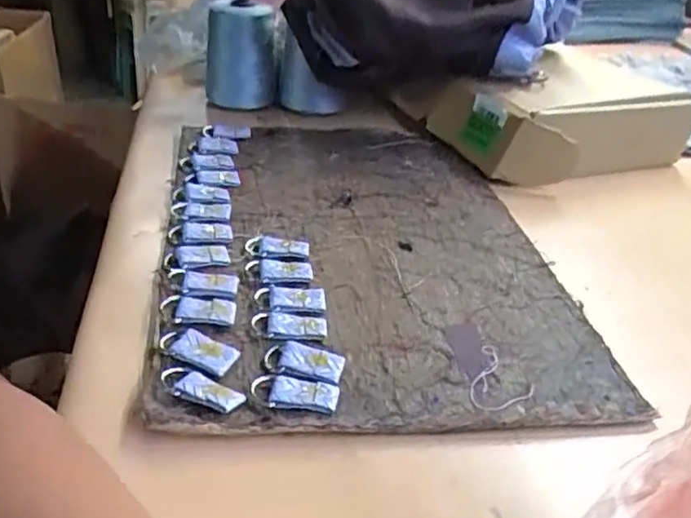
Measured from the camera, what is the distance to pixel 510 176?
2.040ft

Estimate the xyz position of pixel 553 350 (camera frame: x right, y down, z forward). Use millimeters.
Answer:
(133, 58, 418)

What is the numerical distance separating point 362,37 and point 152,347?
14.77 inches

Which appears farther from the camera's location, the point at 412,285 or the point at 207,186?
the point at 207,186

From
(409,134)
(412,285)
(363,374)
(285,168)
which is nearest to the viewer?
(363,374)

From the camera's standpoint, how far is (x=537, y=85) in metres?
0.64

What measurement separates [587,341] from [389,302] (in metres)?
0.13

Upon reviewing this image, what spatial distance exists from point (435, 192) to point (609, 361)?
233 millimetres

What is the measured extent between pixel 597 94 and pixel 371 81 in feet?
0.74

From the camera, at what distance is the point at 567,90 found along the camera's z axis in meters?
0.65

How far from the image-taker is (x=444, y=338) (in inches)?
16.47

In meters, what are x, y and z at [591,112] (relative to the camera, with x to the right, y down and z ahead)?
(0.226, -0.135, 0.607)

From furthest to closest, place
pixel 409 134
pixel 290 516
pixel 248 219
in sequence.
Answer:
pixel 409 134
pixel 248 219
pixel 290 516

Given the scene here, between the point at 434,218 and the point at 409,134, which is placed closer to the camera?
the point at 434,218

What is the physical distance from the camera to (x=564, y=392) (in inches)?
15.16

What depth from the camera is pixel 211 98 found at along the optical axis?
76.8cm

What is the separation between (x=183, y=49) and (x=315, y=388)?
1.991 ft

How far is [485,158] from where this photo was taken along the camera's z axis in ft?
2.08

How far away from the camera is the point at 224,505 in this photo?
0.31m

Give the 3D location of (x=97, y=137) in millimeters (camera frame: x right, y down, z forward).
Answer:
(-382, -187, 991)

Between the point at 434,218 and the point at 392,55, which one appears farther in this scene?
the point at 392,55

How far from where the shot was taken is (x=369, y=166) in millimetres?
626

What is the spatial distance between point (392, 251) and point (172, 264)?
6.59 inches
